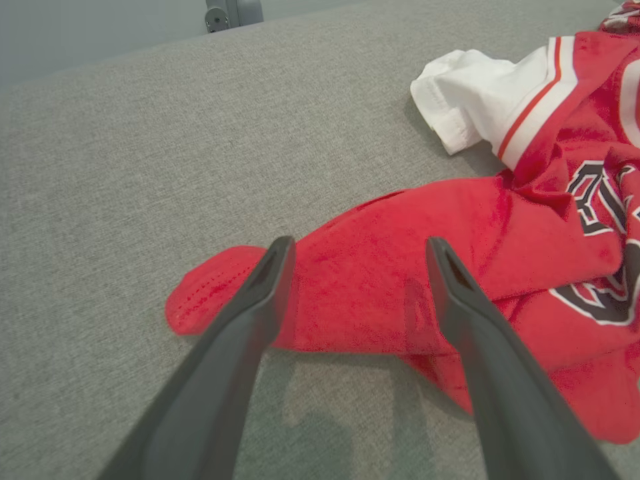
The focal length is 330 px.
[request] Can you estimate how far pixel (x=39, y=417) is from pixel (x=10, y=186)? (Unit: inches) Format: JSON
[reply] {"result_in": 4.1}
[request] Checking: how far is pixel (x=71, y=136) from my camera right now? (Unit: inches) Format: JSON
[reply] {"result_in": 6.9}
[request] what is distance of pixel (x=159, y=315) to the camera
(Unit: inches) Format: JSON
[reply] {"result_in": 5.4}
